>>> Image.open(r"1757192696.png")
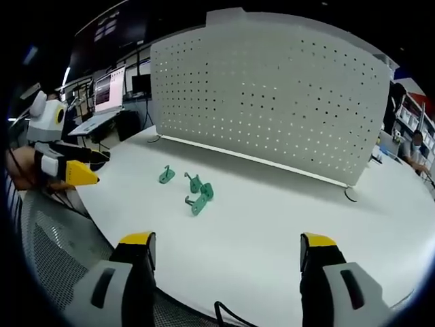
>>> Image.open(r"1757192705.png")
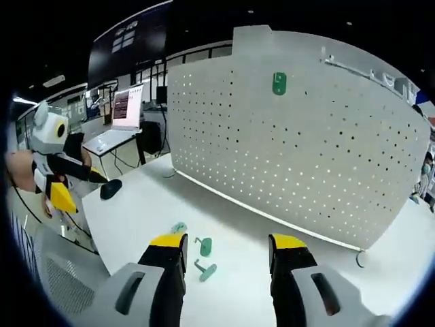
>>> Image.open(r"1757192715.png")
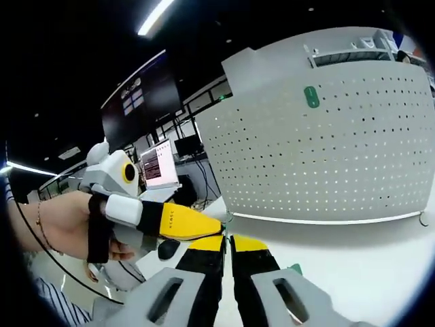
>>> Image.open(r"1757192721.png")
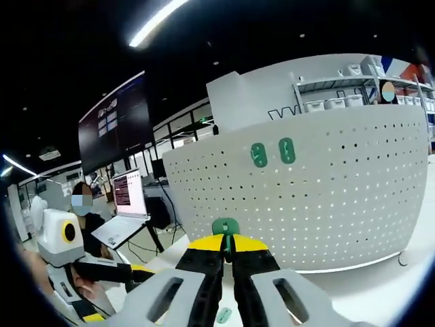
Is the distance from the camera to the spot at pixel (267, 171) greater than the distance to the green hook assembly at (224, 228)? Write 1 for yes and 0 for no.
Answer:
1
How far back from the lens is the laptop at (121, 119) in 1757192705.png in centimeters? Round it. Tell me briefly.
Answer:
It's roughly 62 centimeters from the lens.
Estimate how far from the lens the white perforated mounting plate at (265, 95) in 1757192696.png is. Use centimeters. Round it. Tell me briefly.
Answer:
About 30 centimeters.
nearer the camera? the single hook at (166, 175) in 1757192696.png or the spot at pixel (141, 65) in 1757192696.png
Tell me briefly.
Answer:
The closer one is the single hook at (166, 175) in 1757192696.png.
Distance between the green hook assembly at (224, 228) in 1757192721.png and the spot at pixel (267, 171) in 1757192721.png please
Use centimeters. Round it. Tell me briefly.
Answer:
Best guess: 16 centimeters.
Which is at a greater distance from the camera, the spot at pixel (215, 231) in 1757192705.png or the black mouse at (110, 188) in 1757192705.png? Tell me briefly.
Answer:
The black mouse at (110, 188) in 1757192705.png, I'd say.
